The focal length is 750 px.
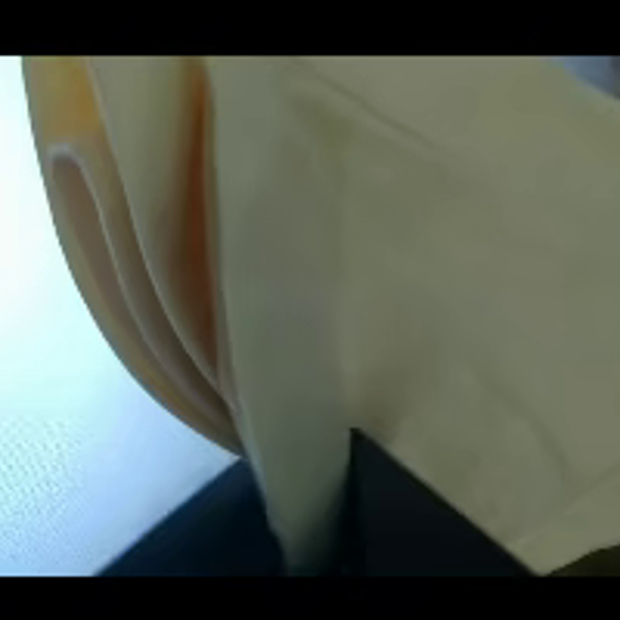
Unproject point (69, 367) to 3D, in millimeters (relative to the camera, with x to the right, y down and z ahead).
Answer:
(-44, 11, 137)

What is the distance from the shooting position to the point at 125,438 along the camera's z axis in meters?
0.147

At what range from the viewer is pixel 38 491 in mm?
136

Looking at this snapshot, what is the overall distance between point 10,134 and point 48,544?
0.247 ft

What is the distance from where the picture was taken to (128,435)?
0.147 m

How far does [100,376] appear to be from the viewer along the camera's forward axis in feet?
0.463

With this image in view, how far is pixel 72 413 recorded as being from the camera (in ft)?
0.455

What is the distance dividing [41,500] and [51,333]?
0.032 m

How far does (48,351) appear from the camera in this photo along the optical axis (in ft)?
0.438

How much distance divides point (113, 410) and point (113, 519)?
2.3 cm

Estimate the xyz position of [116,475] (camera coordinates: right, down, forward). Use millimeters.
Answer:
(-39, 33, 147)

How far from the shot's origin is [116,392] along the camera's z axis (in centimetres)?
14.4

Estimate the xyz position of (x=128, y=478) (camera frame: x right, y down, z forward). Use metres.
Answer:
(-0.037, 0.034, 0.149)

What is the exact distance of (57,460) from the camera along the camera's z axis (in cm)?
13.8

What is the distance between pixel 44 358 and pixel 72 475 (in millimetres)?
24

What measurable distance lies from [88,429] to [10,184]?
4.8 centimetres

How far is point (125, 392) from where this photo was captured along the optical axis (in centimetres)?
14.6
